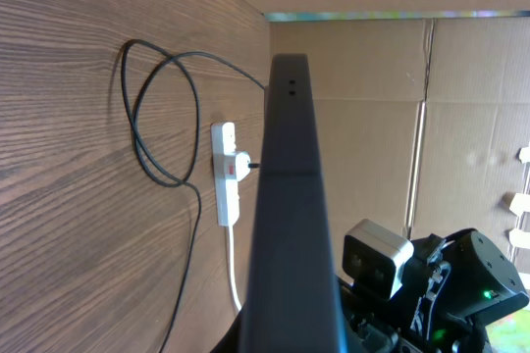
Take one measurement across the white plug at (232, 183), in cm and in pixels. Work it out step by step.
Physical size ≈ 20.1 cm
Edges: (228, 123), (236, 221)
Apparent size = sqrt((236 - 228)^2 + (221 - 123)^2) = 98 px
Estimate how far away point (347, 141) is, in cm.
95.6
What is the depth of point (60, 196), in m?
0.29
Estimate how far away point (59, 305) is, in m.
0.30
